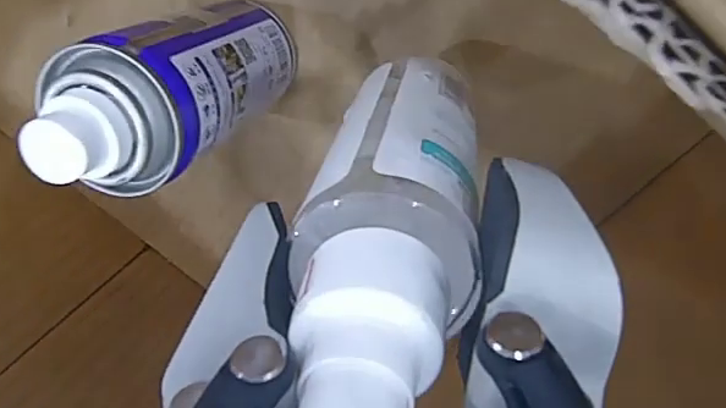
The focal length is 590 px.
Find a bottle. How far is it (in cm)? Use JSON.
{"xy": [131, 103], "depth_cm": 15.6}
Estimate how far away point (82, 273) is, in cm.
26.2
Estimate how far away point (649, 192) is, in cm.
23.6
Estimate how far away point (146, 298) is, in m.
0.275
